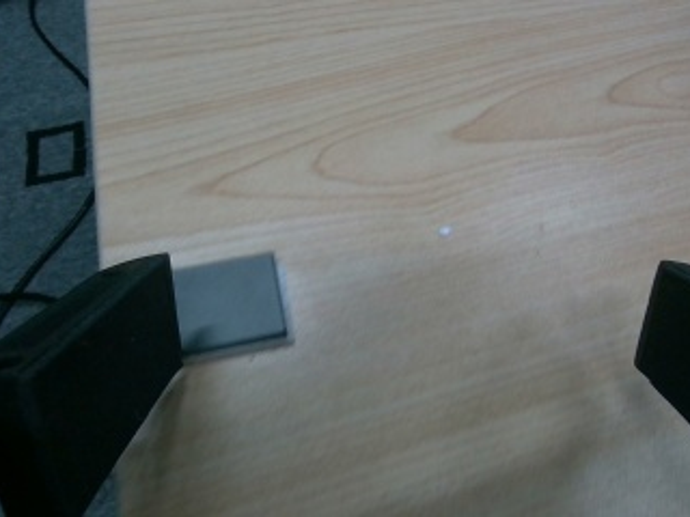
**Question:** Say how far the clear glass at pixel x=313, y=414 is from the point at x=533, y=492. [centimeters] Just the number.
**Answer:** Not found

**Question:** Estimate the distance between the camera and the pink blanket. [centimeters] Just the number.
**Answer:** No pink blanket in this image

